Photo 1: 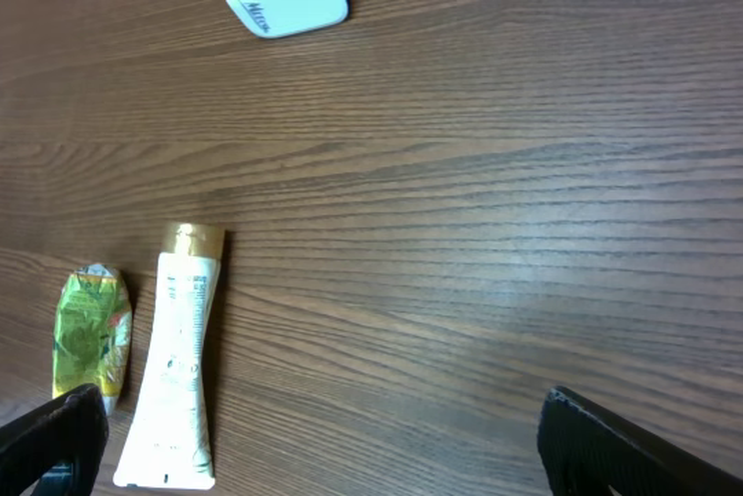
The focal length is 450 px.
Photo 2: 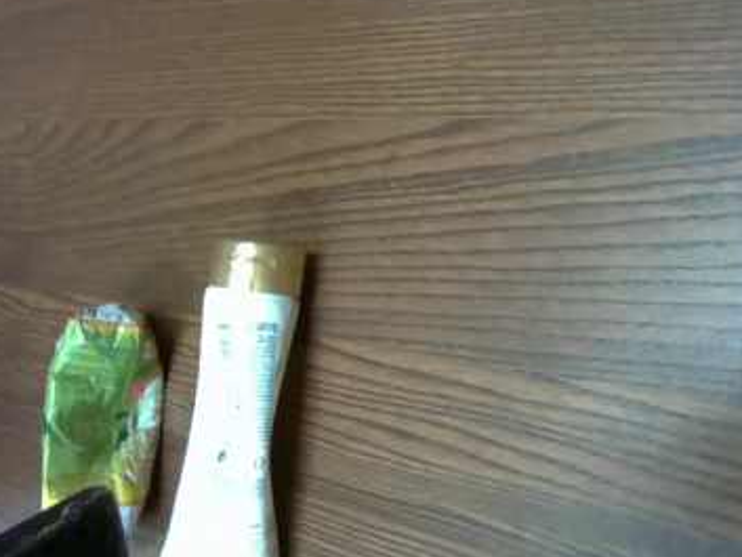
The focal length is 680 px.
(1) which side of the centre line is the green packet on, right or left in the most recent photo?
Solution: left
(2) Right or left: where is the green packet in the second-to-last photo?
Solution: left
